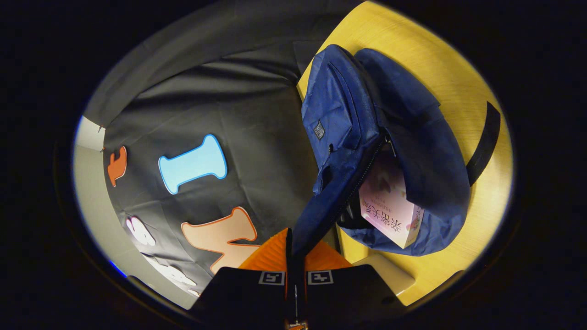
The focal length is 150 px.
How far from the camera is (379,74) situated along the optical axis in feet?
0.45

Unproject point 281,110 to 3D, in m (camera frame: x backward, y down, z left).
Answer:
(-0.511, -0.249, 0.048)

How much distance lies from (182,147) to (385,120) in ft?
2.07

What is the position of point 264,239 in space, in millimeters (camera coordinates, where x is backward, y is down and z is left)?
(-503, 313, 116)

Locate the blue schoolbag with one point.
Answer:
(348, 119)

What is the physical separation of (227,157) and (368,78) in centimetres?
48.6

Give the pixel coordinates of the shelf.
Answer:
(390, 272)

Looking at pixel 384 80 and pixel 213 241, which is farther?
pixel 213 241

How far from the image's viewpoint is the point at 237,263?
0.47 m

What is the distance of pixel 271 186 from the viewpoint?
0.51m

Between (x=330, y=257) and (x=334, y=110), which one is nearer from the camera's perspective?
(x=330, y=257)

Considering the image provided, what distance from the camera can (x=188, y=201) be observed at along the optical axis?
1.468 ft

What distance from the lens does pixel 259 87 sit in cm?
49.4

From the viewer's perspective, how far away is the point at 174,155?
446mm

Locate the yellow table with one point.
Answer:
(458, 78)

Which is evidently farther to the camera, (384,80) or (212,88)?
(212,88)

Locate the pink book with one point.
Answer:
(387, 206)

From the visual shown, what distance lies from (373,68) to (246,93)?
0.49m

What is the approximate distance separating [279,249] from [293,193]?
1.404ft

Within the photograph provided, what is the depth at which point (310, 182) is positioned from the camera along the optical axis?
53.4cm

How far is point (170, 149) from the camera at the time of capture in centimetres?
44.3
